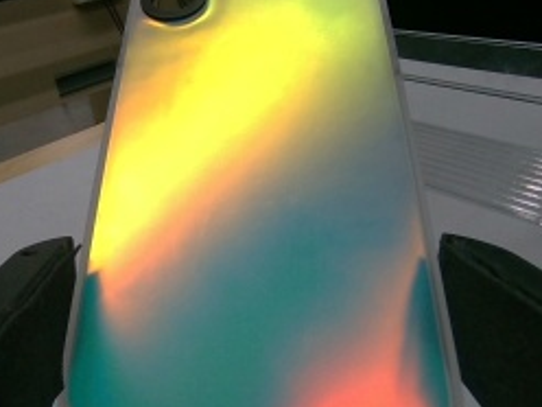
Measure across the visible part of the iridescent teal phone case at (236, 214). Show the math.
Physical size: about 6.4 cm
Endpoints: (95, 212), (423, 217)
Size in the image = sqrt((423 - 95)^2 + (217 - 212)^2) = 328 px
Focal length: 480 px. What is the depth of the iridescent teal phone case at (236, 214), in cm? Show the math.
Distance from the camera = focal length * physical size / size in the image = 480 * 6.4 / 328 = 9.4 cm
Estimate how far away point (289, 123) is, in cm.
10.0
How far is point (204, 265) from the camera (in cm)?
8.9
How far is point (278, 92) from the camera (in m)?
0.106
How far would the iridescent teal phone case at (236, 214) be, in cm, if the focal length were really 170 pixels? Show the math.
Distance from the camera = focal length * physical size / size in the image = 170 * 6.4 / 328 = 3.3 cm
